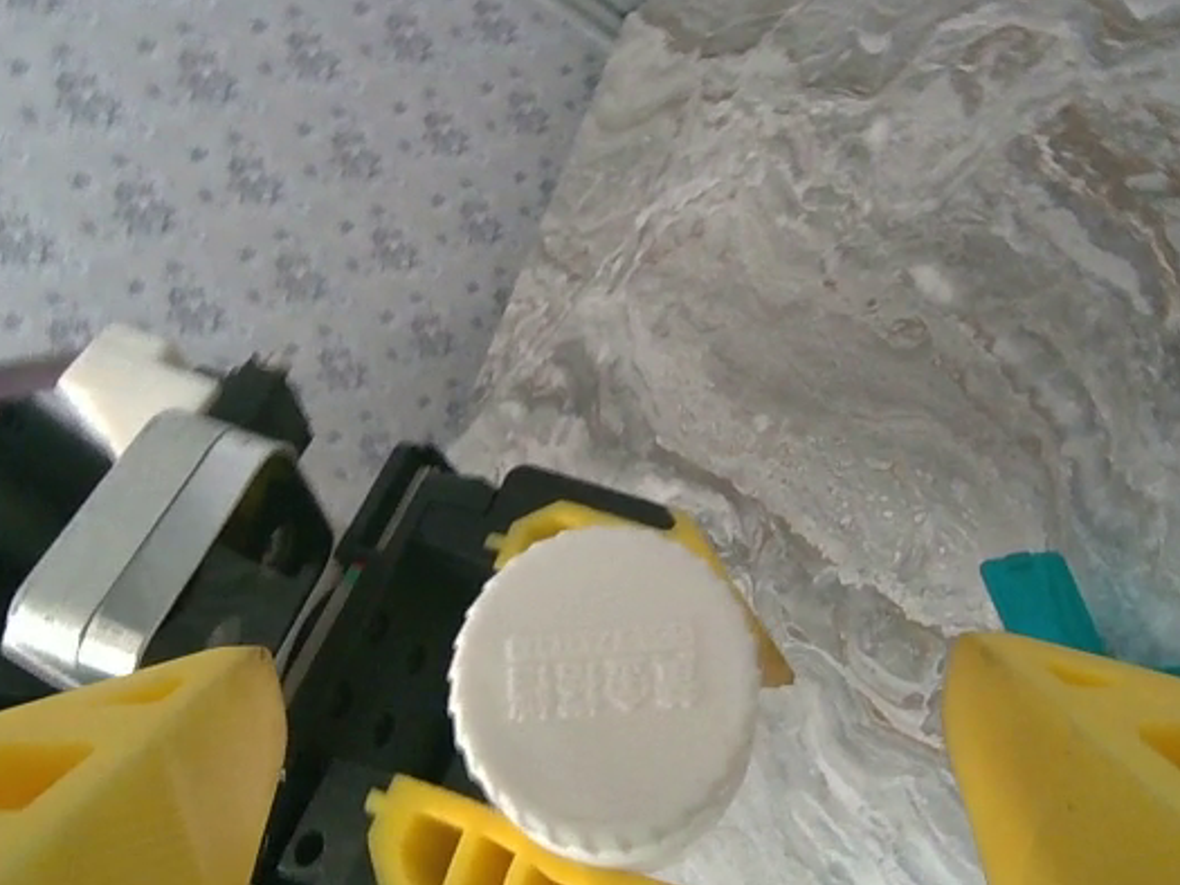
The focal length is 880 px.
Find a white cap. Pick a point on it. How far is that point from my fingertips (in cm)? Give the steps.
Where the fingertips would meet: pixel (613, 683), depth ≈ 9.3 cm
White cap: pixel (607, 663), depth ≈ 11.4 cm
Forward = object depth − fingertip depth = 11.4 − 9.3 = 2.1 cm
Right of the fingertips ≈ 0.0 cm
Down from the fingertips ≈ 0.5 cm
Total distance = √(forward² + right² + down²) = √(2.1² + 0.0² + 0.5²) = 2.2 cm
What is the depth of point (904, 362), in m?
0.408
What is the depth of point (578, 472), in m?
0.589
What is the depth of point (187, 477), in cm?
13.5
